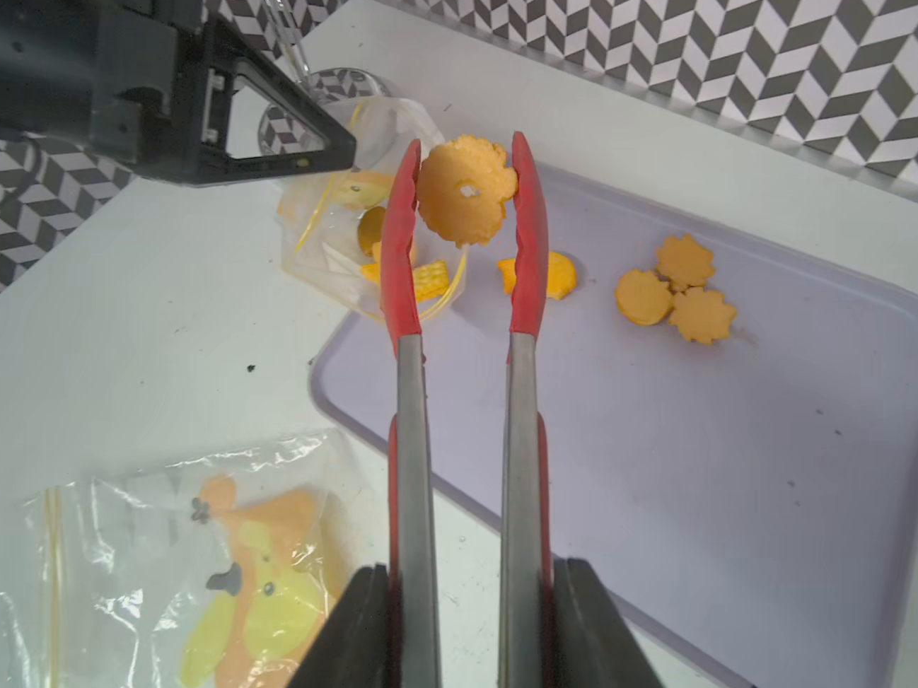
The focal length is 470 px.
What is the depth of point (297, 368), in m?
0.370
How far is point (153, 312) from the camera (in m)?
0.419
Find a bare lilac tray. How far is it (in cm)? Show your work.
Pixel: (740, 460)
Opposite edges: (672, 648), (752, 237)
Span in the image = √((752 − 672)² + (648 − 237)²) = 419 px
Real span ≈ 27.4 cm
Depth = focal length × real span / span in the image = 470 × 27.4 / 419 = 30.7 cm
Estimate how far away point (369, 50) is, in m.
0.573
